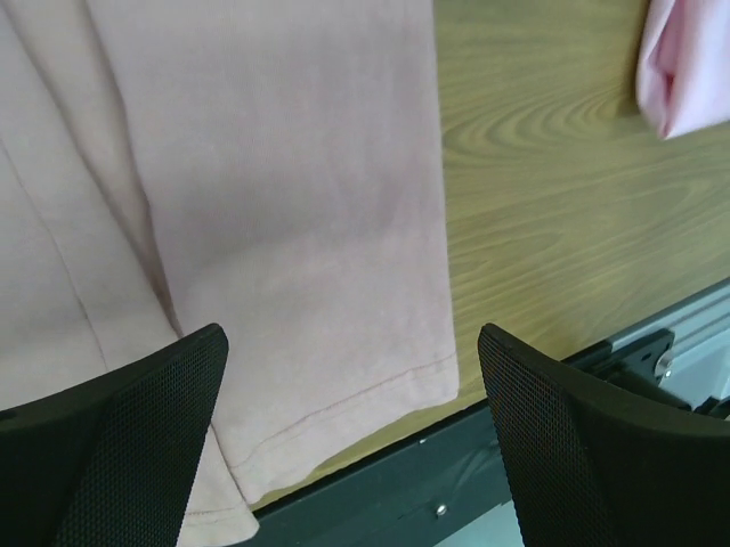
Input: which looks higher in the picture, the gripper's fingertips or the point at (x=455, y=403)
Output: The gripper's fingertips
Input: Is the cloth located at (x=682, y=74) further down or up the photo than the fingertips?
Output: Up
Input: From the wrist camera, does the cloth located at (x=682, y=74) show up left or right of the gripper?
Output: Right
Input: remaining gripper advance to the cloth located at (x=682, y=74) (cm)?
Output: 16.4 centimetres
